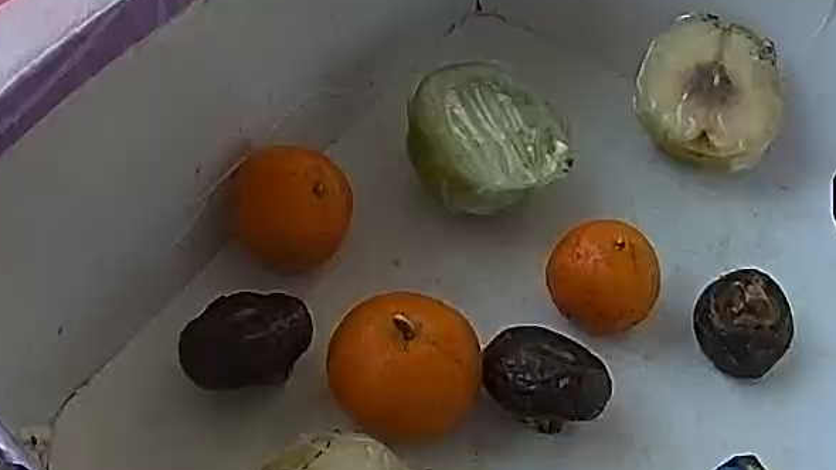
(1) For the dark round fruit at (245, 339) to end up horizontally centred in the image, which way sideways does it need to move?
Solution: Right.
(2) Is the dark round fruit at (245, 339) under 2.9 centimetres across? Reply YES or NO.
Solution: NO.
